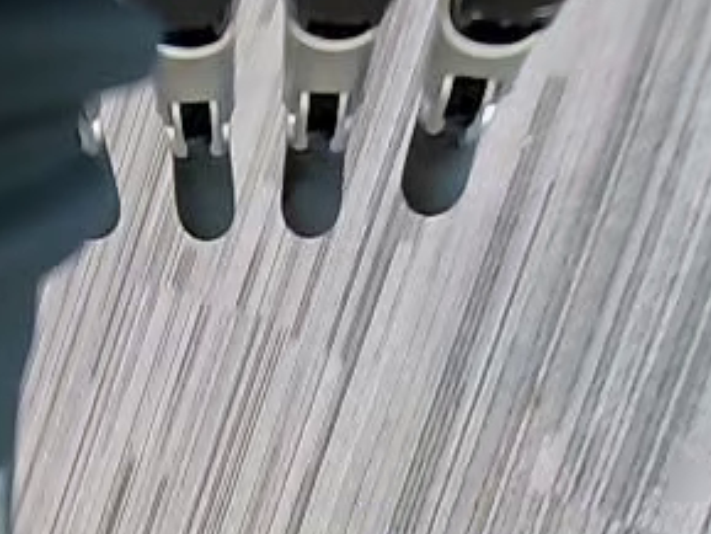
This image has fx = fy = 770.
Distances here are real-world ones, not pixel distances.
(1) Based on this photo, what's the distance between pixel (x=357, y=370) and pixel (x=220, y=161)?
Solution: 24.4 inches
(2) What is the Euclidean distance between pixel (x=13, y=328) and pixel (x=360, y=508)?
Solution: 27.1 inches
(3) What's the distance to pixel (x=357, y=370) from the camera position?
Solution: 30.0 inches
(4) i need the depth for pixel (x=293, y=461)
Solution: 30.1 inches
(5) Need to know the nearer one: pixel (x=220, y=161) or pixel (x=121, y=495).
Solution: pixel (x=220, y=161)
(6) Looking at this photo, is pixel (x=360, y=508) or pixel (x=13, y=328) farther from where the picture was taken?
Solution: pixel (x=360, y=508)
(7) Tell me the distance from the viewpoint to pixel (x=500, y=198).
Solution: 29.7 inches
